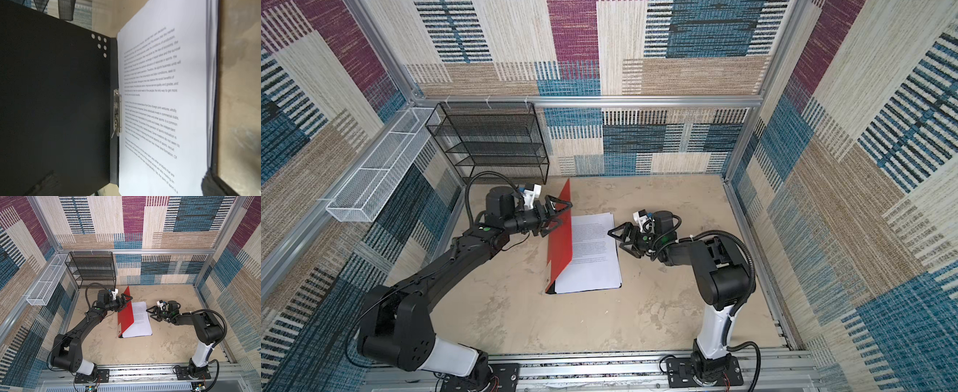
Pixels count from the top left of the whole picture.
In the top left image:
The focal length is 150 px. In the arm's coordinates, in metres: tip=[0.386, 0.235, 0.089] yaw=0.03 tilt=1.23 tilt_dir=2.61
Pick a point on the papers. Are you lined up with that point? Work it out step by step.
Papers: at (162, 102)
Spot straight below the gripper: (208, 163)
Error right in the picture ≈ -0.057 m
Error up in the picture ≈ 0.047 m
Picture right, in the arm's axes = (cos(yaw), sin(yaw)) = (cos(0.03), sin(0.03)) = (1.000, 0.030)
Picture up, in the arm's axes = (-sin(yaw), cos(yaw)) = (-0.030, 1.000)
Move = error right * picture right + error up * picture up = -0.057 * (1.000, 0.030) + 0.047 * (-0.030, 1.000) = (-0.058, 0.045) m
New position = tip + move = (0.386, 0.235) + (-0.058, 0.045) = (0.328, 0.280) m
Distance to move = sqrt((-0.058)^2 + 0.045^2) = 0.073 m
Lined up (within 0.02 m)? 0.073 >= 0.02, so no
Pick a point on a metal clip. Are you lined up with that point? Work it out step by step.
Metal clip: at (116, 112)
Spot straight below the gripper: (208, 163)
Error right in the picture ≈ -0.212 m
Error up in the picture ≈ 0.029 m
Picture right, in the arm's axes = (cos(yaw), sin(yaw)) = (cos(0.03), sin(0.03)) = (1.000, 0.030)
Picture up, in the arm's axes = (-sin(yaw), cos(yaw)) = (-0.030, 1.000)
Move = error right * picture right + error up * picture up = -0.212 * (1.000, 0.030) + 0.029 * (-0.030, 1.000) = (-0.213, 0.023) m
New position = tip + move = (0.386, 0.235) + (-0.213, 0.023) = (0.173, 0.258) m
Distance to move = sqrt((-0.213)^2 + 0.023^2) = 0.214 m
Lined up (within 0.02 m)? 0.214 >= 0.02, so no
